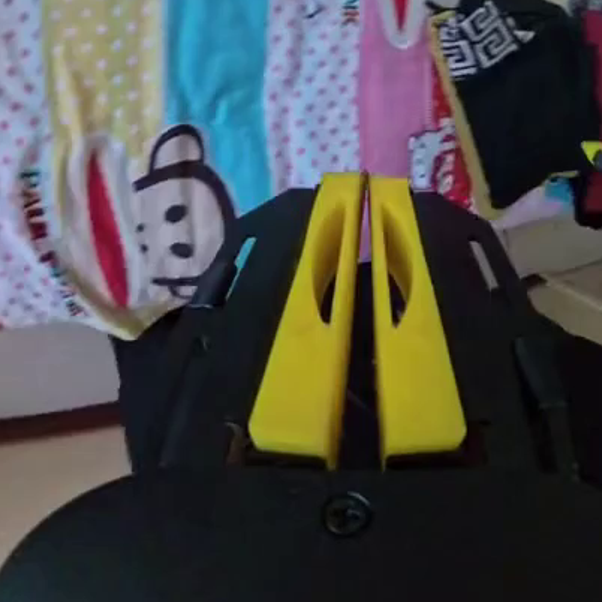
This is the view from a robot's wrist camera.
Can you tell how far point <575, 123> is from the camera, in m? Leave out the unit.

0.479

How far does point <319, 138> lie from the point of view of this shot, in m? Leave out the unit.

0.427

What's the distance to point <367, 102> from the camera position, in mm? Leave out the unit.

425

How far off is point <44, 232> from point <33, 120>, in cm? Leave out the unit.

10.1

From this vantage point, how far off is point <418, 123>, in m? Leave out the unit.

0.457

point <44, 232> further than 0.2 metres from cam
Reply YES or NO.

YES

